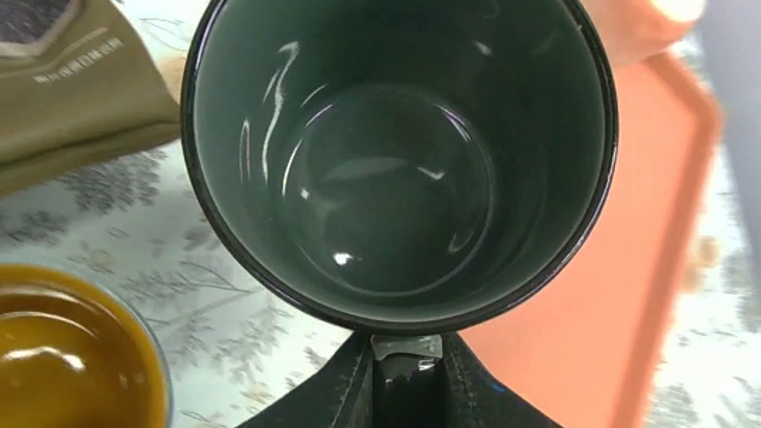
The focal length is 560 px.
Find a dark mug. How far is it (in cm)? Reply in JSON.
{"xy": [401, 105], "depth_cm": 15.8}
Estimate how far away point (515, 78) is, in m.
0.14
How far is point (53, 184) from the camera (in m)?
0.25
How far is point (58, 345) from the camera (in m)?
0.24
